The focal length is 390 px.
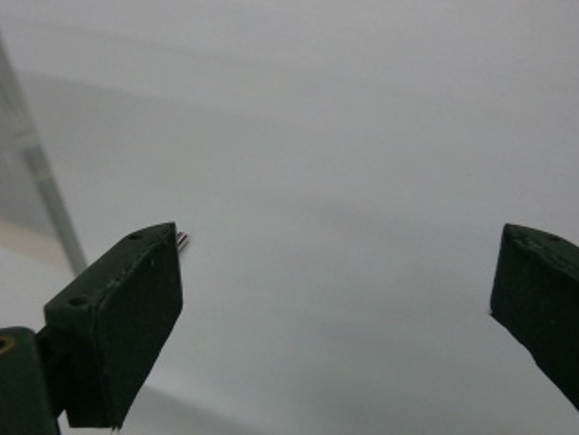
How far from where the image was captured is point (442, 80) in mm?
277

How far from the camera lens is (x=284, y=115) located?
0.25m

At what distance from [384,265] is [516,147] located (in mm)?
125

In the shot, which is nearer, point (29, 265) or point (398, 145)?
point (29, 265)

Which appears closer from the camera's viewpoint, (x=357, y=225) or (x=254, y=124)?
(x=357, y=225)

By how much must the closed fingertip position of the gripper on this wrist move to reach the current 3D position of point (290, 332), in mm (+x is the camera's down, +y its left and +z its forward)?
(40, 12, 46)

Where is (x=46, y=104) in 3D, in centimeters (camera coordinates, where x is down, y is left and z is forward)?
(-7.3, 15.7, 25.7)

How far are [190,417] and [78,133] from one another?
0.595 ft

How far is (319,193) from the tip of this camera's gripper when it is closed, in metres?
0.10

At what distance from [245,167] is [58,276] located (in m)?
0.10

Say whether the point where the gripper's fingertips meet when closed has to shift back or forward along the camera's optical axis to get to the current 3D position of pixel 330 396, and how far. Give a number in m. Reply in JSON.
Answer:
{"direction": "forward", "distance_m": 0.030}

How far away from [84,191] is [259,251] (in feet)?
0.33

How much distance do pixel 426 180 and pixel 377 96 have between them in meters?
0.08

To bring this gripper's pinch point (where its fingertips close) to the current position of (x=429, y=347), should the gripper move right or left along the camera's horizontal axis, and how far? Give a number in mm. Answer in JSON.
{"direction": "right", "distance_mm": 43}

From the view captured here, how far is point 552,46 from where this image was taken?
311 millimetres

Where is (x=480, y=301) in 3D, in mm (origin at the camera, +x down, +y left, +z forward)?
(36, -82, 166)

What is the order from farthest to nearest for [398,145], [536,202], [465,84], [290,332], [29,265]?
[465,84] → [398,145] → [536,202] → [29,265] → [290,332]

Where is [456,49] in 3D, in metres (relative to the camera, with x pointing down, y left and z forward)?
(-0.132, -0.132, 0.305)

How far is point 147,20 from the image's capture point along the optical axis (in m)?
0.33

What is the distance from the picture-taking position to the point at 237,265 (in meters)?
0.18

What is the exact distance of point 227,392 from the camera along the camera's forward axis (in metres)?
0.14

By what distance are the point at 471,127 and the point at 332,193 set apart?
0.352 ft

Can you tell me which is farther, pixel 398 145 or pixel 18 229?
pixel 398 145

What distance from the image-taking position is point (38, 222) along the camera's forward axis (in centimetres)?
19.4

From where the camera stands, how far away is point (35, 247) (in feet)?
0.60

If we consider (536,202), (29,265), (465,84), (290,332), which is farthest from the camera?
(465,84)

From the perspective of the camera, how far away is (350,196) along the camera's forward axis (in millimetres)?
205
